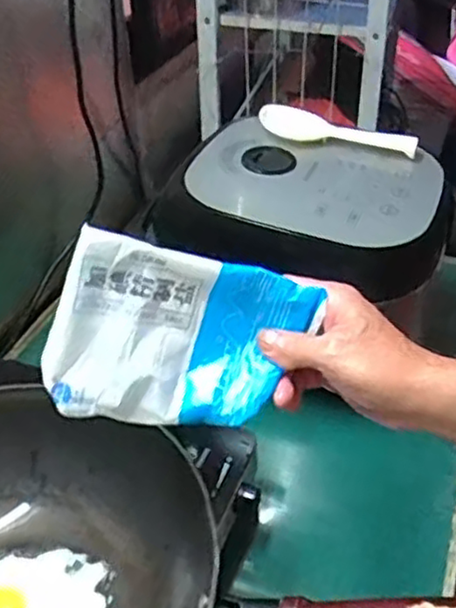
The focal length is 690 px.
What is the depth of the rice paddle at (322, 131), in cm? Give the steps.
Endpoints: (257, 116), (416, 155)
Real span ≈ 20.0 cm
Apparent span = sqrt((416 - 257)^2 + (155 - 116)^2) = 164 px
Distance = focal length * real span / apparent span = 690 * 20.0 / 164 = 84.1 cm
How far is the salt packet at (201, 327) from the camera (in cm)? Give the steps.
Endpoints: (67, 269), (318, 331)
Real span ≈ 16.7 cm
Apparent span = sqrt((318 - 67)^2 + (331 - 269)^2) = 259 px
Distance = focal length * real span / apparent span = 690 * 16.7 / 259 = 44.5 cm
